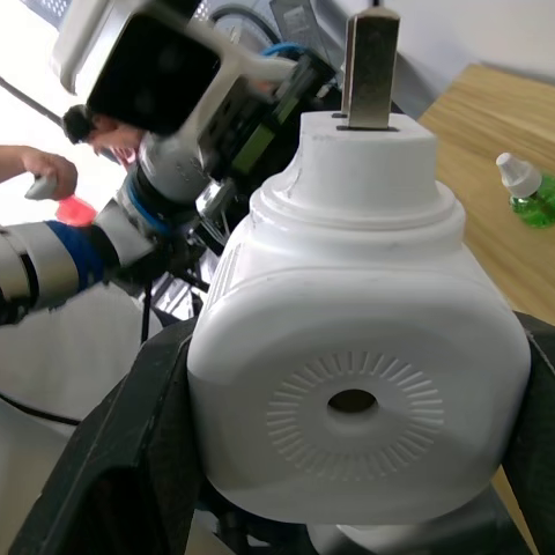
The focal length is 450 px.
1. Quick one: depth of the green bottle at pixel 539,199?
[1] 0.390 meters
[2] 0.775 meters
[1]
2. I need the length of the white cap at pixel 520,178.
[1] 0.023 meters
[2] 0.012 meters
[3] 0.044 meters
[3]
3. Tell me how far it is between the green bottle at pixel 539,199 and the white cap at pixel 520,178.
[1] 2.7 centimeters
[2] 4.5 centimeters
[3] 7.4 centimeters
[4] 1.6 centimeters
[1]
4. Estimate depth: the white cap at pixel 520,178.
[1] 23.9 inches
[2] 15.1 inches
[2]
